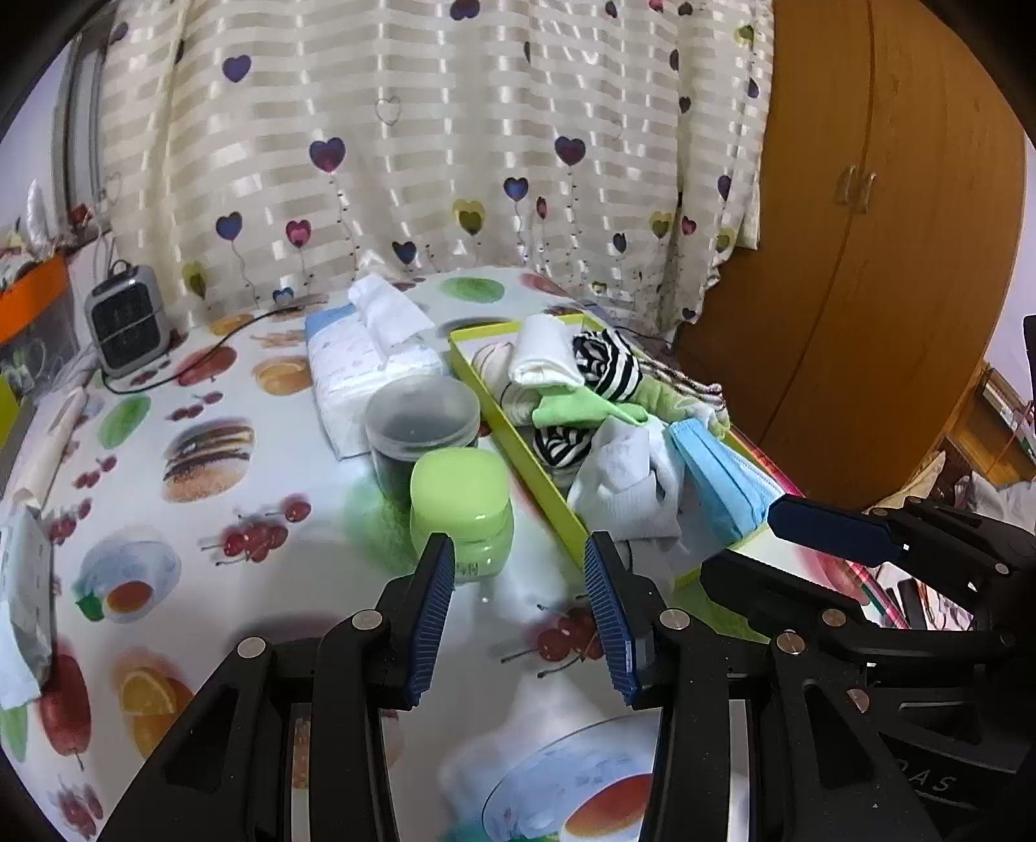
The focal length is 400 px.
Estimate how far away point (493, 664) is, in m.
0.178
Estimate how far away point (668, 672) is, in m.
0.066
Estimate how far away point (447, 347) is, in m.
0.404
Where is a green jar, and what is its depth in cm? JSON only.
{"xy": [458, 486], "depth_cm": 18.5}
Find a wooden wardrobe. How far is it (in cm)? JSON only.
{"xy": [843, 337], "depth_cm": 65.4}
